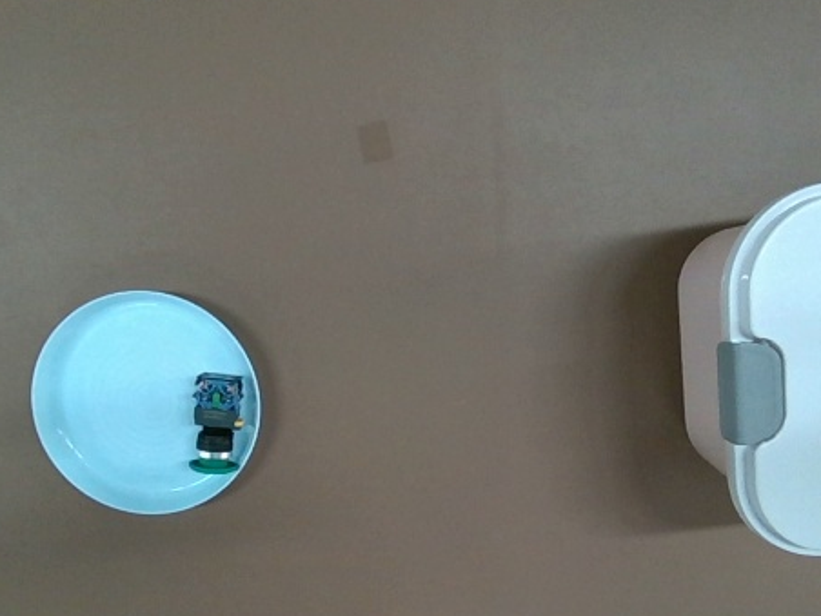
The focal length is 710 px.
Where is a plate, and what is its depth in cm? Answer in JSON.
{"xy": [117, 369], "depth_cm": 57.9}
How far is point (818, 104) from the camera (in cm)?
54.7
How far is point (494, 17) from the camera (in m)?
0.53
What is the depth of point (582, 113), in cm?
54.7
